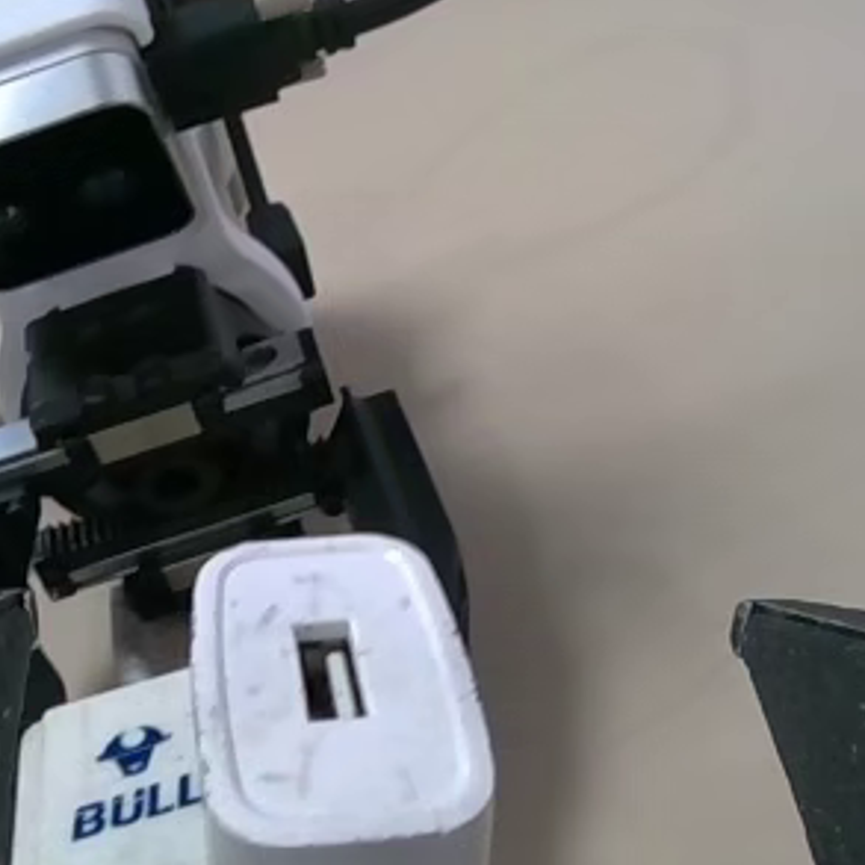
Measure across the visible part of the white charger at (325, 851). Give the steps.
Real size ≈ 2.2 cm
Endpoints: (212, 862), (488, 836)
Size in the image = √((488 - 212)² + (862 - 836)²) = 277 px
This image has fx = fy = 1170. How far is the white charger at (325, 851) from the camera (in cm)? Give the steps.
Depth = focal length × real size / size in the image = 1170 × 2.2 / 277 = 9.3 cm
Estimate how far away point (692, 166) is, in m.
0.35
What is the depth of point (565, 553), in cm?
23.0
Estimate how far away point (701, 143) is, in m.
0.36
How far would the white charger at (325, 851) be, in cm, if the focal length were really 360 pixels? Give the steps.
Depth = focal length × real size / size in the image = 360 × 2.2 / 277 = 2.9 cm
